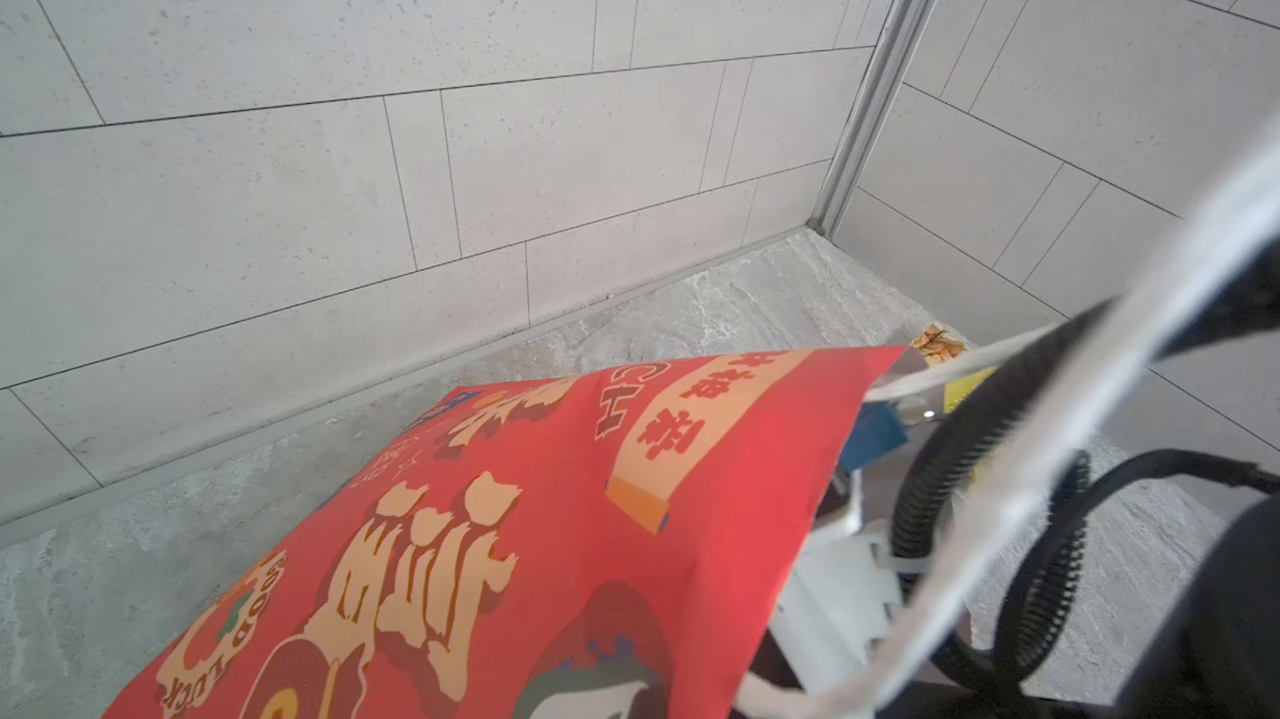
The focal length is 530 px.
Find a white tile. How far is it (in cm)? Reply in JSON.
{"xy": [109, 240], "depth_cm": 30.1}
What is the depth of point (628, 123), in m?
0.48
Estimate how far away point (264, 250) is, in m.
0.35
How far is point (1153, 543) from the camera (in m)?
0.47
